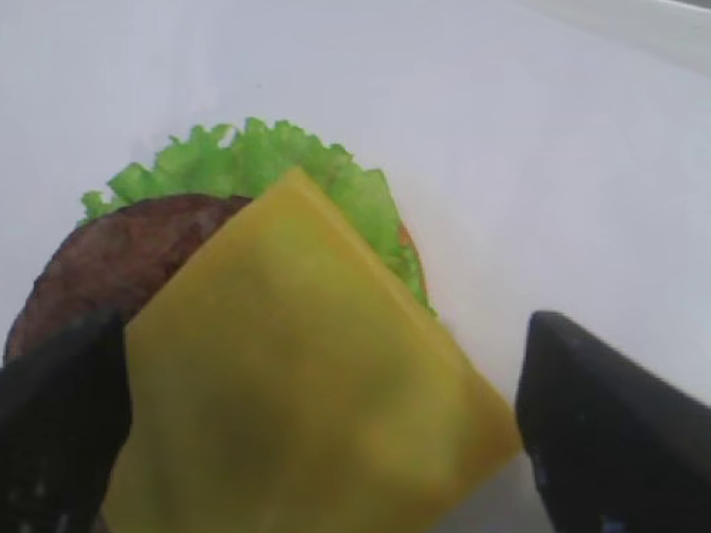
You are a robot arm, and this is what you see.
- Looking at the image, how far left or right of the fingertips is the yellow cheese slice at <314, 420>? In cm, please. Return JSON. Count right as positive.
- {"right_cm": -0.2}
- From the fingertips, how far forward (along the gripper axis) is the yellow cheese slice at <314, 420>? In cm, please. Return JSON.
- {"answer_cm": 2.6}
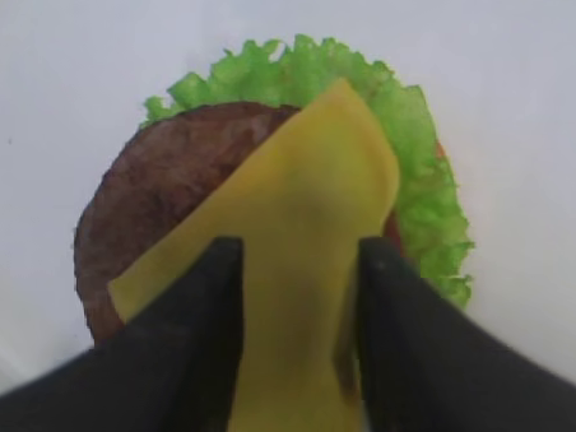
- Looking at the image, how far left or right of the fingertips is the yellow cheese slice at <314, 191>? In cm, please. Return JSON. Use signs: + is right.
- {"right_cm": 0.4}
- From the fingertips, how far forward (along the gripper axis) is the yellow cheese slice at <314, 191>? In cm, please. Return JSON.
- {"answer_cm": 3.0}
